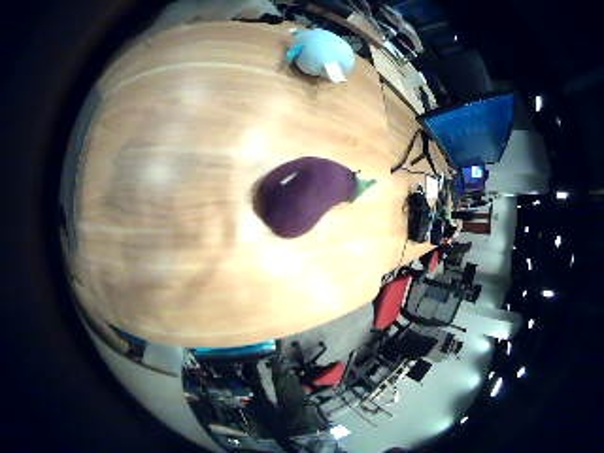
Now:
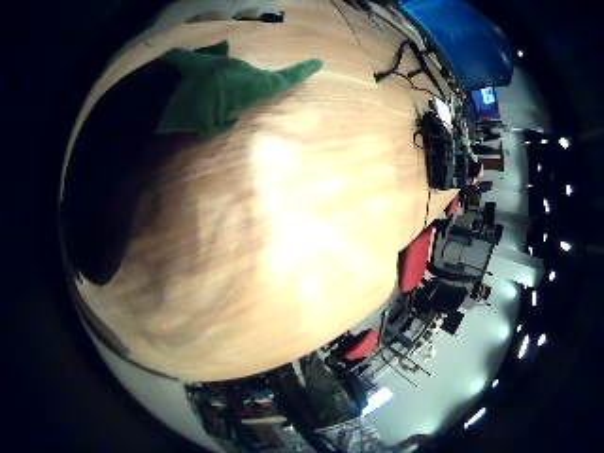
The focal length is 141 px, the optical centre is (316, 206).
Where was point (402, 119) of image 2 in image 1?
[398, 196]
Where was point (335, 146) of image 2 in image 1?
[369, 211]
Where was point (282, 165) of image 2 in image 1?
[353, 215]
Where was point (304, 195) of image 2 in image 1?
[356, 228]
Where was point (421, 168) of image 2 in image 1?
[404, 227]
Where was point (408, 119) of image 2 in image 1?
[401, 196]
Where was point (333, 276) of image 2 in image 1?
[356, 267]
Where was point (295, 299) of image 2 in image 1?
[340, 273]
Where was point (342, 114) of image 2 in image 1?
[374, 199]
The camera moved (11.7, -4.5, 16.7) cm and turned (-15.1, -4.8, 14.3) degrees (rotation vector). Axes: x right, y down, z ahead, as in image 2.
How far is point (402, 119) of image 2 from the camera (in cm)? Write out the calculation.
In image 1: (398, 196)
Lens distortion: too large to triangulate
Estimated depth ≈ 23.0 cm
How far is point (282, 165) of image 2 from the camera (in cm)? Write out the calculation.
In image 1: (353, 215)
Lens distortion: small
Without the rotation = (353, 215) rotated by (15.1, 4.8, -14.3) degrees = (363, 166)
Shift in x = 363 - 282 = 81 px
Pixels from centre = 363 - 316 = 47 px
Depth = (focal length * move right - pixels from centre * move ahead) / shift = (141 * 11.7 - 47 * 16.7) / 81 = (1649.7 - 784.9) / 81 = 864.8 / 81 = 10.7 cm
